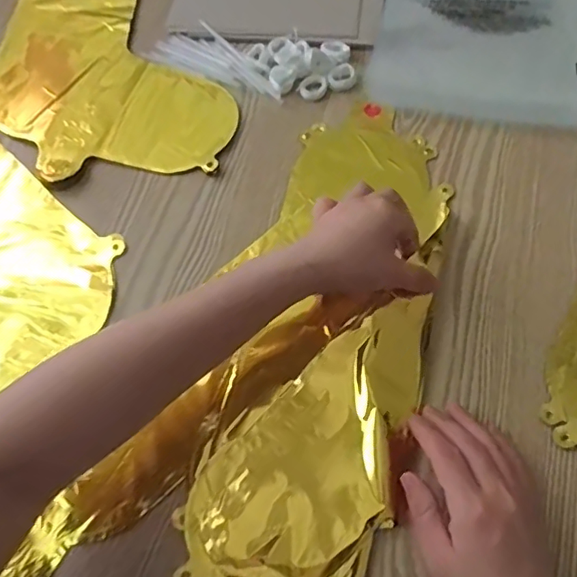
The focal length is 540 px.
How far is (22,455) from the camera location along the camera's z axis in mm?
298

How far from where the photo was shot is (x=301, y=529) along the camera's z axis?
35.7cm

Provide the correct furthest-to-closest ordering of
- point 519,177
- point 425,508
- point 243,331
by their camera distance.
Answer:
point 519,177
point 243,331
point 425,508

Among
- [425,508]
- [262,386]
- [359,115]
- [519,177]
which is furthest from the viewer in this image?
[359,115]

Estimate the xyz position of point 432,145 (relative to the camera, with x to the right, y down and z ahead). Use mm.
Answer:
(131, -129, 483)

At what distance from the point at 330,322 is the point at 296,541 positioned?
159 mm

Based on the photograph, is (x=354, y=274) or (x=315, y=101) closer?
(x=354, y=274)

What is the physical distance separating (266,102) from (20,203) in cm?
23.9

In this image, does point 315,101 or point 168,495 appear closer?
point 168,495

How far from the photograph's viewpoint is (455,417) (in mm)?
349

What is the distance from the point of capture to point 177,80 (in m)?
0.560

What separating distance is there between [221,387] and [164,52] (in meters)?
0.361

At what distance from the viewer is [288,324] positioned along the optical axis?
0.424 m

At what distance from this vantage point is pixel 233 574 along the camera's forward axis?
13.83 inches

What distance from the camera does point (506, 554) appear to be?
291mm

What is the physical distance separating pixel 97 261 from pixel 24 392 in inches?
7.15

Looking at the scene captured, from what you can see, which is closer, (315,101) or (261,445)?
(261,445)

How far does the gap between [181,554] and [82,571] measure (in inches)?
2.59

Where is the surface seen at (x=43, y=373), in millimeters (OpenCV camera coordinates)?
(-135, 48, 317)

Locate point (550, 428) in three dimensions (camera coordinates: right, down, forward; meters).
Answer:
(0.185, 0.099, 0.362)

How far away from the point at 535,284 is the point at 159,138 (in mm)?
360

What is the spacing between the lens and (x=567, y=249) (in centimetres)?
41.7

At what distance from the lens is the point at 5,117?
55.7 cm
